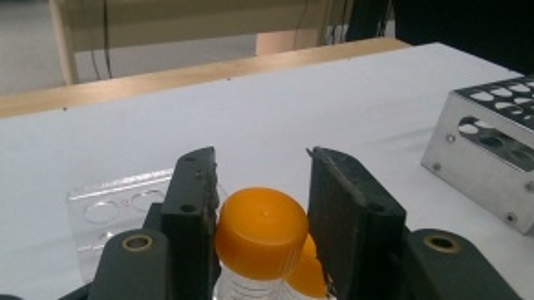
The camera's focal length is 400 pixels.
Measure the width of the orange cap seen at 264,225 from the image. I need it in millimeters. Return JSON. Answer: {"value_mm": 20}
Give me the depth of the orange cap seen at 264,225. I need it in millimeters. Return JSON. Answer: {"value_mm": 94}
